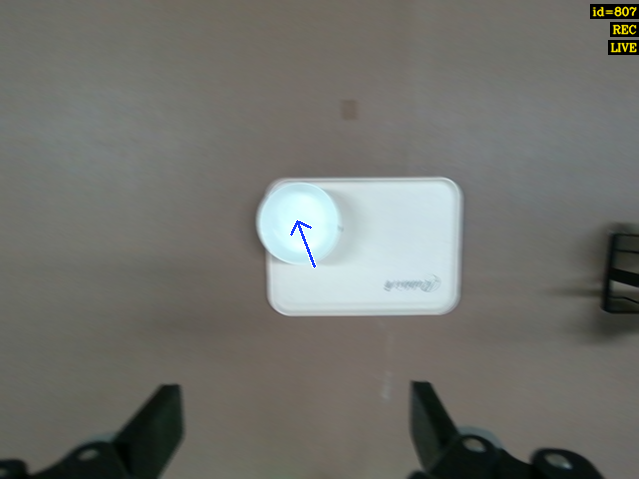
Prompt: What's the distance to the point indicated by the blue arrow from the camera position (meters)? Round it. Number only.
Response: 0.60

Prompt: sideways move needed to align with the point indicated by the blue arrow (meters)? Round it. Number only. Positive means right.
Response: -0.03

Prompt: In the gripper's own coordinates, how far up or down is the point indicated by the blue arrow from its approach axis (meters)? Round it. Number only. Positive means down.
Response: -0.06

